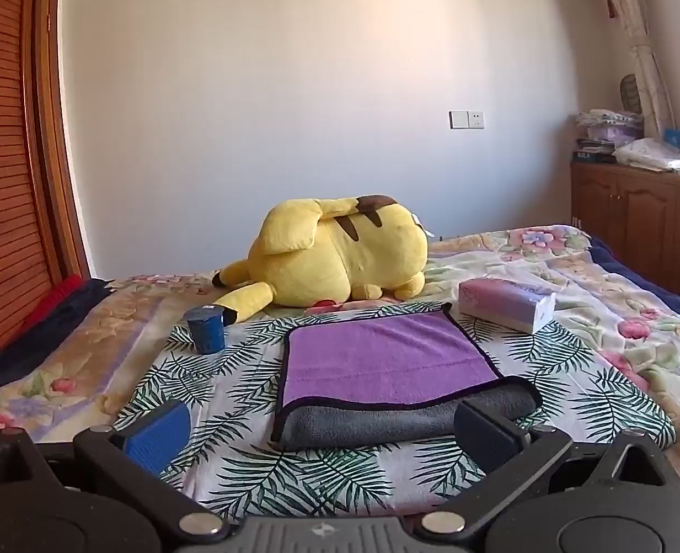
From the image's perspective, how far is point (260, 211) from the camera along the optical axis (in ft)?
6.002

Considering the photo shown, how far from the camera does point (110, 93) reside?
5.238 ft

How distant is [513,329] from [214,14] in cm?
179.9

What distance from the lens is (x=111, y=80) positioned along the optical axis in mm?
1578

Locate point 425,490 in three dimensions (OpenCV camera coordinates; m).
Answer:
(0.076, 0.185, 0.319)

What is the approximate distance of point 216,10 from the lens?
1.539 metres

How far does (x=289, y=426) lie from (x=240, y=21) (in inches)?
71.16

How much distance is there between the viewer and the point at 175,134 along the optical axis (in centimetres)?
169.1

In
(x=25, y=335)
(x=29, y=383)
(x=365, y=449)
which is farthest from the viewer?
(x=25, y=335)

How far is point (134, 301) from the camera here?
874 millimetres

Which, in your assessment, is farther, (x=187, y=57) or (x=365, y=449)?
(x=187, y=57)

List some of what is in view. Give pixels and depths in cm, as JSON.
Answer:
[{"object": "small dark blue cylindrical cup", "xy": [205, 331], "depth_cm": 62.0}, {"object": "floral quilted bedspread", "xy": [652, 323], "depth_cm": 60.6}, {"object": "rectangular paper tissue pack", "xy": [509, 304], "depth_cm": 62.2}, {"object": "folded purple-and-grey microfibre towel", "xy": [385, 361], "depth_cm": 56.3}, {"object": "yellow plush toy", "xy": [337, 256], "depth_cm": 84.2}, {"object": "palm-leaf printed cloth", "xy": [233, 395], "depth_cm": 51.1}]

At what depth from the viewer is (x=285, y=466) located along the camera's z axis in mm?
375

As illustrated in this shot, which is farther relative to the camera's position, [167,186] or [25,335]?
[167,186]

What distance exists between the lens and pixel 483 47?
65.35 inches

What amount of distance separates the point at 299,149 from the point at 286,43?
0.506 m

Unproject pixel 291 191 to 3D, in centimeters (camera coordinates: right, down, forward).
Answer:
(-21.5, -38.4, 181.4)

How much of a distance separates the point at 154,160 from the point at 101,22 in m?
0.820
